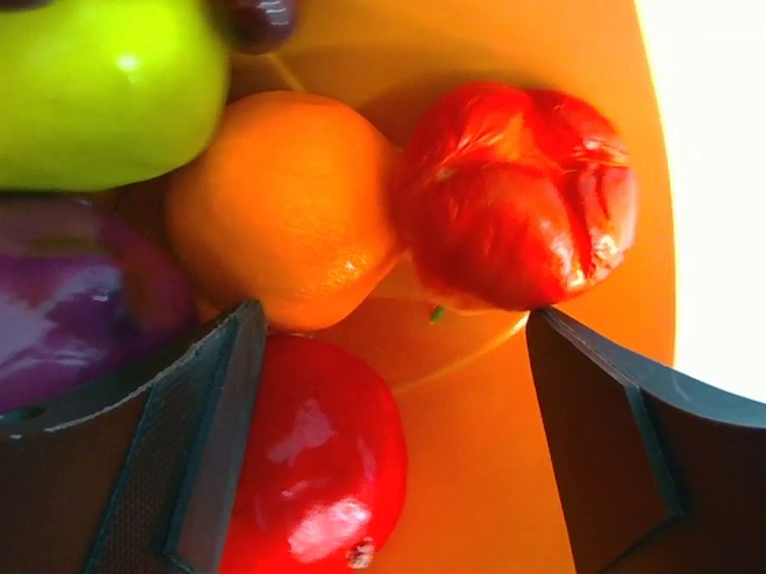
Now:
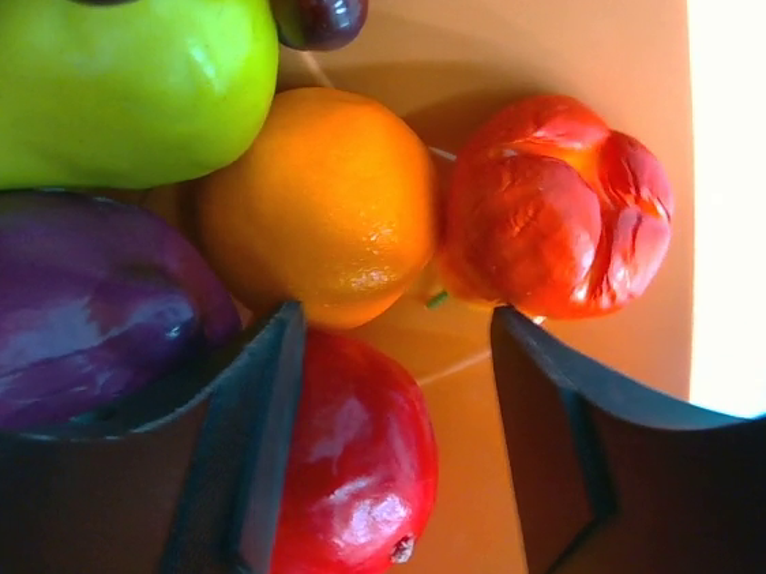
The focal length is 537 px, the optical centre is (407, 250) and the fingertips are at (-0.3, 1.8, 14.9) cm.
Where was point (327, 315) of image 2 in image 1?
[288, 314]
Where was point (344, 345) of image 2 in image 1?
[306, 345]
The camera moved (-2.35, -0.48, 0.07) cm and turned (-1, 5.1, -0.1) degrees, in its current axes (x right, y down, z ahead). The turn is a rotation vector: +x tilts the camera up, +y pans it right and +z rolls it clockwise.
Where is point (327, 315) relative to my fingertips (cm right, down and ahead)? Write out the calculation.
Same point in image 1: (288, 314)
Lens distortion: small
With the camera's turn undone = (288, 314) rotated by (1, -5.1, 0.1) degrees = (237, 306)
Disparity in x = 237 - 327 = -90 px
Pixels from centre = 237 - 407 = -170 px
Depth = (focal length * move right - pixels from centre * move ahead) / disparity = (537 * (-2.35) - (-170) * 0.07) / (-90) = (-1261.95 - (-11.9)) / (-90) = -1250.05 / (-90) = 13.9 cm
Right of the camera = (x - centre x) * depth / focal length = (327 - 407) * 13.9 / 537 = -2.1 cm
Down from the camera = (y - centre y) * depth / focal length = (315 - 250) * 13.9 / 537 = 1.7 cm
From the fingertips = (right, down, depth) - fingertips = (-2.1, 1.7, 13.9) - (-0.3, 1.8, 14.9) = (-1.8, -0.1, -1.0) cm
Between the fingers? yes
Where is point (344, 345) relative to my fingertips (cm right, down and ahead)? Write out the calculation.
Same point in image 1: (306, 345)
Lens distortion: small
With the camera's turn undone = (306, 345) rotated by (1, -5.1, 0.1) degrees = (256, 337)
Disparity in x = 256 - 344 = -88 px
Pixels from centre = 256 - 407 = -151 px
Depth = (focal length * move right - pixels from centre * move ahead) / disparity = (537 * (-2.35) - (-151) * 0.07) / (-88) = (-1261.95 - (-10.57)) / (-88) = -1251.38 / (-88) = 14.2 cm
Right of the camera = (x - centre x) * depth / focal length = (344 - 407) * 14.2 / 537 = -1.7 cm
Down from the camera = (y - centre y) * depth / focal length = (345 - 250) * 14.2 / 537 = 2.5 cm
From the fingertips = (right, down, depth) - fingertips = (-1.7, 2.5, 14.2) - (-0.3, 1.8, 14.9) = (-1.4, 0.7, -0.7) cm
Between the fingers? yes
